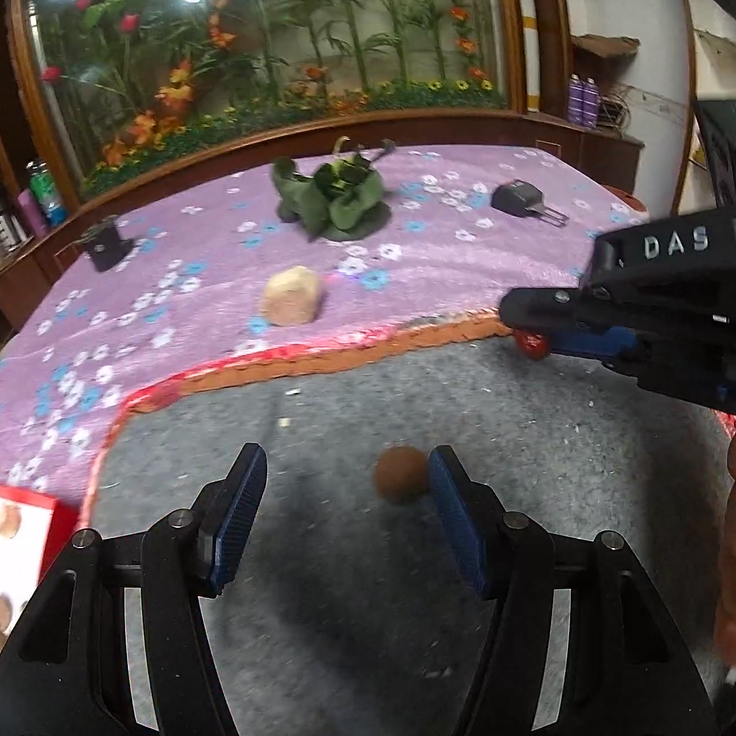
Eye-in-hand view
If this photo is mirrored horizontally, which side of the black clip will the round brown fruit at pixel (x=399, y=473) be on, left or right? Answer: Right.
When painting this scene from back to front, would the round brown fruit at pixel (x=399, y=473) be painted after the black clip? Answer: Yes.
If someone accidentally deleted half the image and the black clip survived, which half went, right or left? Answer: Left.
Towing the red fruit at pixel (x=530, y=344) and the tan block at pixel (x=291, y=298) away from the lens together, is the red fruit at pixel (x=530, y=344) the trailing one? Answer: Yes.
